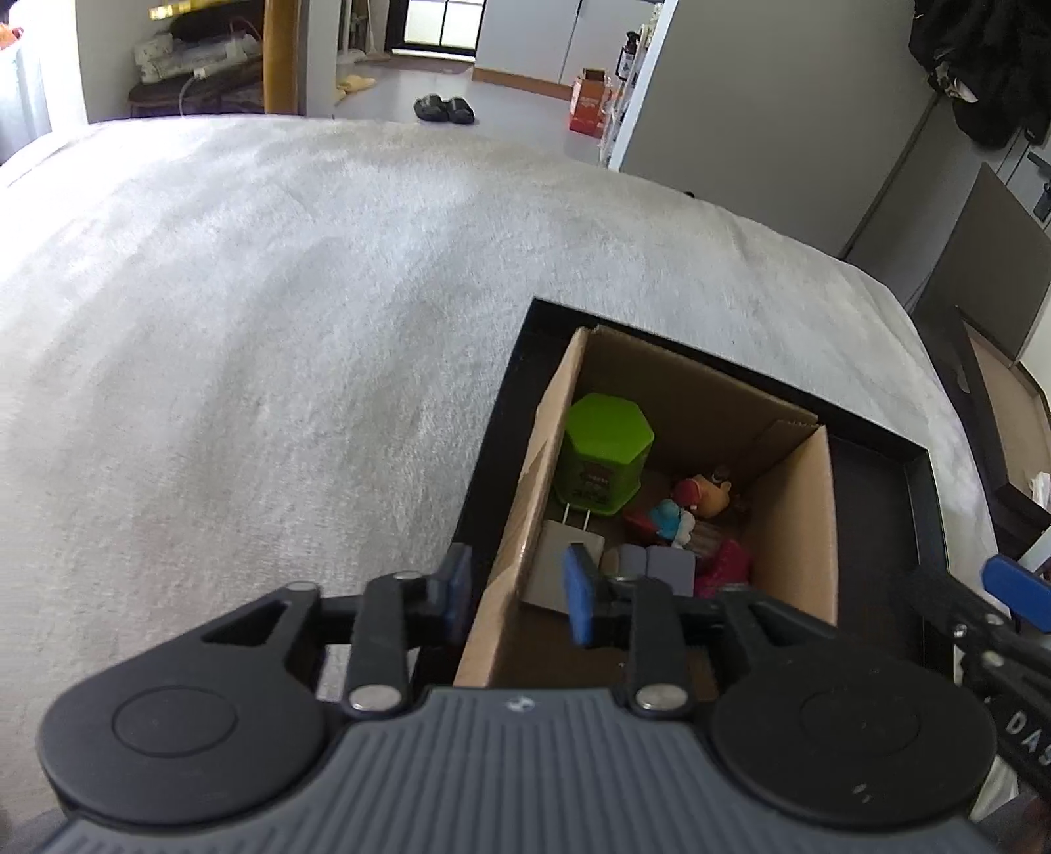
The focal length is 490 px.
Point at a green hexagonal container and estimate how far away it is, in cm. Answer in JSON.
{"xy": [607, 443], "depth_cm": 25.0}
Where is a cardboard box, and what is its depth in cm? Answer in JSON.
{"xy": [589, 90], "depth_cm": 167.5}
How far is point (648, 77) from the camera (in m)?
1.156
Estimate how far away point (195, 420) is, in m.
0.277
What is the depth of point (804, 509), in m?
0.233
